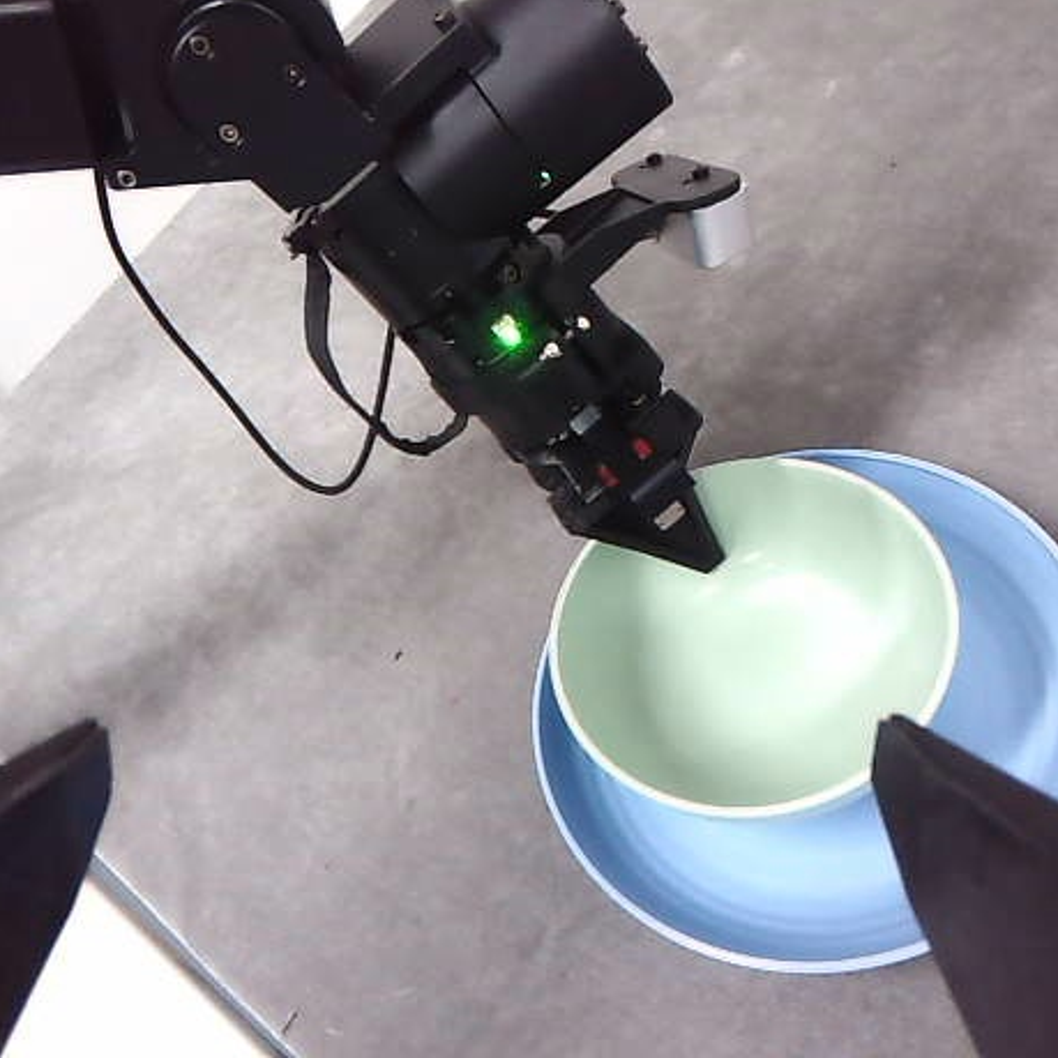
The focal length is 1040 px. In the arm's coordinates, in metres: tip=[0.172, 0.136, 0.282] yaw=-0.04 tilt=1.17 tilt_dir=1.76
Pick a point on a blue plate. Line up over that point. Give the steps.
Blue plate: pixel (1026, 747)
Spot straight below the gripper: below the picture
Error right in the picture ≈ 0.066 m
Error up in the picture ≈ 0.112 m
Picture right, in the arm's axes = (cos(yaw), sin(yaw)) = (cos(-0.04), sin(-0.04)) = (0.999, -0.040)
Picture up, in the arm's axes = (-sin(yaw), cos(yaw)) = (0.040, 0.999)
Move = error right · picture right + error up · picture up = 0.066 · (0.999, -0.040) + 0.112 · (0.040, 0.999) = (0.070, 0.109) m
Target = tip + move = (0.172, 0.136) + (0.070, 0.109) = (0.242, 0.245) m
Distance to move = √(0.070² + 0.109²) = 0.130 m
Lined up already (within 0.02 m)? 0.130 ≥ 0.02, so no
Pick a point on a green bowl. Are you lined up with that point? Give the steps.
Green bowl: pixel (750, 621)
Spot straight below the gripper: below the picture
Error right in the picture ≈ -0.010 m
Error up in the picture ≈ 0.170 m
Picture right, in the arm's axes = (cos(yaw), sin(yaw)) = (cos(-0.04), sin(-0.04)) = (0.999, -0.040)
Picture up, in the arm's axes = (-sin(yaw), cos(yaw)) = (0.040, 0.999)
Move = error right · picture right + error up · picture up = -0.010 · (0.999, -0.040) + 0.170 · (0.040, 0.999) = (-0.003, 0.170) m
Target = tip + move = (0.172, 0.136) + (-0.003, 0.170) = (0.169, 0.306) m
Distance to move = √((-0.003)² + 0.170²) = 0.170 m
Lined up (within 0.02 m)? 0.170 ≥ 0.02, so no
